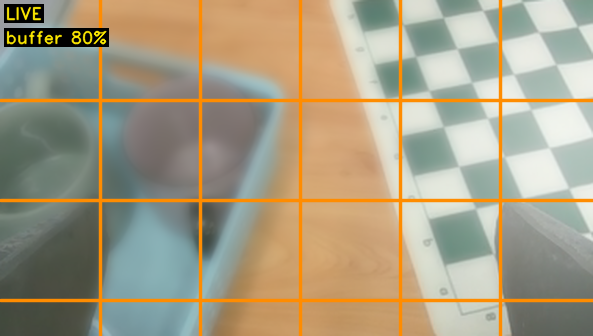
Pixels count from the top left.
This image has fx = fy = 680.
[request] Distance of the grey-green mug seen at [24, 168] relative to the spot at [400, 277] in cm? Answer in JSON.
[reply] {"answer_cm": 28.0}
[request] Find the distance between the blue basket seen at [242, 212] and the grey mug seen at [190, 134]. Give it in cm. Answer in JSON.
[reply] {"answer_cm": 9.0}
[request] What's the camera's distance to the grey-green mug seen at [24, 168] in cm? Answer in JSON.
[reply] {"answer_cm": 48.8}
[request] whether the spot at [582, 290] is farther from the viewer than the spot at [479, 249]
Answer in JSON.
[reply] {"answer": false}
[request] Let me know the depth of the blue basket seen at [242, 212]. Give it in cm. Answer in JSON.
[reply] {"answer_cm": 43.1}
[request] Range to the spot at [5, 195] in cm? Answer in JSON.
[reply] {"answer_cm": 48.2}
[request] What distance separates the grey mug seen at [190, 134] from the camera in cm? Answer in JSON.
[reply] {"answer_cm": 49.1}
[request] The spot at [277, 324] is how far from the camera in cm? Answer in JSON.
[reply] {"answer_cm": 46.6}
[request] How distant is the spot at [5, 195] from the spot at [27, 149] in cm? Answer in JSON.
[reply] {"answer_cm": 3.7}
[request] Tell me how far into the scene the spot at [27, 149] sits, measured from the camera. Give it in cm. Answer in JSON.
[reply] {"answer_cm": 48.1}
